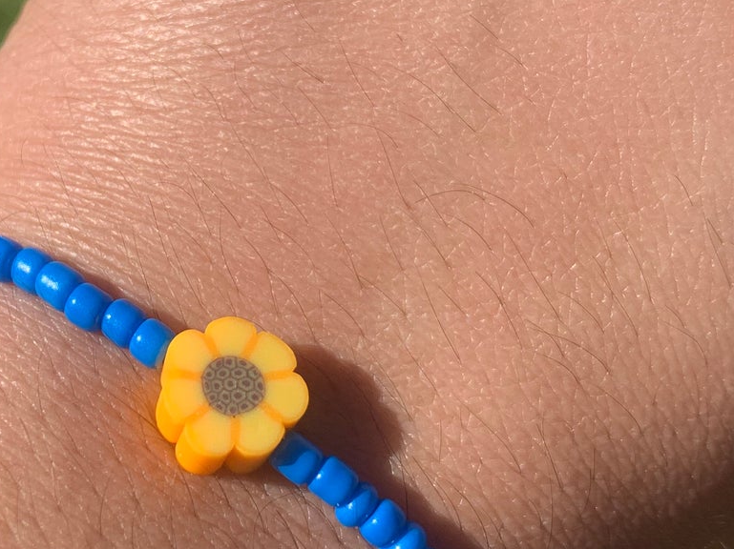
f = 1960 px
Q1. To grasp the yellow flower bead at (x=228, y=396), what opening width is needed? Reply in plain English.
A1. Just about 1.0 centimeters.

